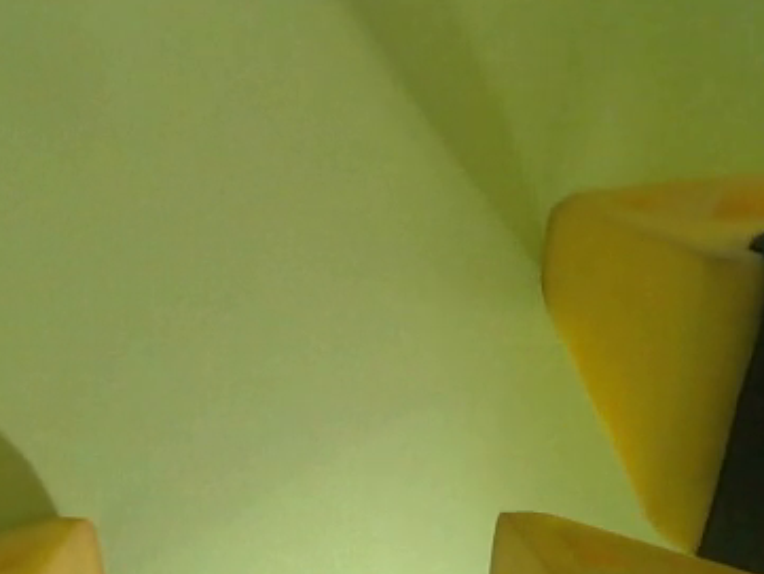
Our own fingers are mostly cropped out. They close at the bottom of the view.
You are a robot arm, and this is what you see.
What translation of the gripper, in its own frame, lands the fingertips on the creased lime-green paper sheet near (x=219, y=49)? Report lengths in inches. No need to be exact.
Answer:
It needs 0 inches left, 2 inches up and 1 inch forward.
